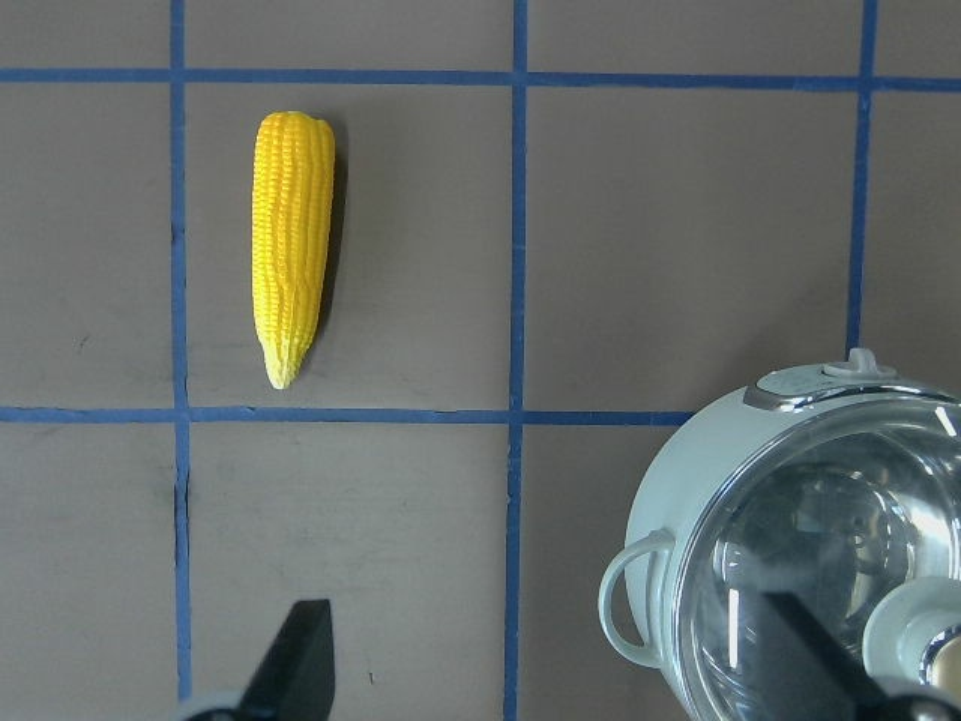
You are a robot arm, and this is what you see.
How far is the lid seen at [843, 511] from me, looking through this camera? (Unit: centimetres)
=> 45.2
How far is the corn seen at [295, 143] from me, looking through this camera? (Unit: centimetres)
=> 44.7
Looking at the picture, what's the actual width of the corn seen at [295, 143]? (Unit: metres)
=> 0.047
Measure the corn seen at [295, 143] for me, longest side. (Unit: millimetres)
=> 183
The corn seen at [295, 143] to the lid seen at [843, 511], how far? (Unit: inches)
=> 16.8
